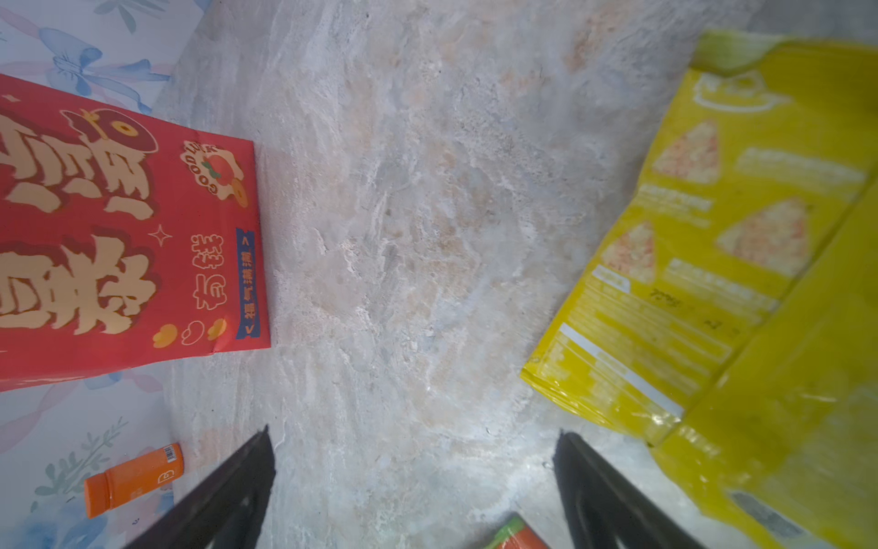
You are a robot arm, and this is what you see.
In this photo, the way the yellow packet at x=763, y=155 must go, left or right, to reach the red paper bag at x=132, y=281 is left.
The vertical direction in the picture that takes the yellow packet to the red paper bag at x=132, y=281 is down.
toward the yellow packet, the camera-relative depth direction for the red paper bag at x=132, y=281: closer
